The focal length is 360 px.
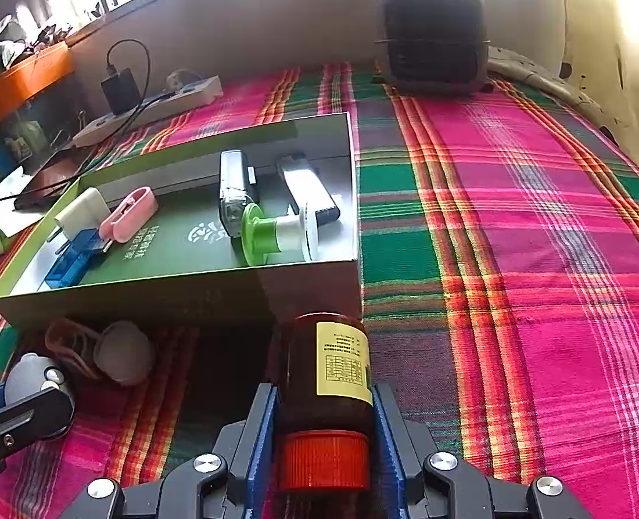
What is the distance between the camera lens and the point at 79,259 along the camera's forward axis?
8.16 inches

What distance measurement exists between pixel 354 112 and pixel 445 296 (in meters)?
0.24

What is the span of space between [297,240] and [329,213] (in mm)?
40

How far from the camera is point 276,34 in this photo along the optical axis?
0.50 metres

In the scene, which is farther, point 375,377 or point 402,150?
point 402,150

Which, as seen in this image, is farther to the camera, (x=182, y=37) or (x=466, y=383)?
(x=182, y=37)

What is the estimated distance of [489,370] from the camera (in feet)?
0.40

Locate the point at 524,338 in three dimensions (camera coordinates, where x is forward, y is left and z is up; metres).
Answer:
(0.129, -0.086, -0.031)

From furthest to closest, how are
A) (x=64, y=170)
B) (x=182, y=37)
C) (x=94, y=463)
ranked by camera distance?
(x=182, y=37) > (x=64, y=170) > (x=94, y=463)

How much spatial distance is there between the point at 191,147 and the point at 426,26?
0.857ft

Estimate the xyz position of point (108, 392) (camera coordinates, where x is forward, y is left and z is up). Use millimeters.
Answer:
(142, 103, -61)

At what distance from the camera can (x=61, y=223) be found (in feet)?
0.70

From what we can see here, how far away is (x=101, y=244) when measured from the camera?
0.22m

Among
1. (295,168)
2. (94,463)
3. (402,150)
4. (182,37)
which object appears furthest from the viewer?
(182,37)

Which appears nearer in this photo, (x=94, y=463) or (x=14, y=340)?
(x=94, y=463)

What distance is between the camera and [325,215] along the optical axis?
0.19 meters

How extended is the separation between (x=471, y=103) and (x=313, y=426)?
1.165 ft

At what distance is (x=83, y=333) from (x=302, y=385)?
129 millimetres

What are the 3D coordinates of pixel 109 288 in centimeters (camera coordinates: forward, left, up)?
(14.3, 9.6, -1.1)

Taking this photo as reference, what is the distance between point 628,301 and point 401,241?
128 millimetres

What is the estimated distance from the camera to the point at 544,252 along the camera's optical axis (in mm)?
162

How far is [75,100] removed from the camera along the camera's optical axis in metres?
0.58

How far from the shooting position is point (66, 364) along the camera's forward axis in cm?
14.5
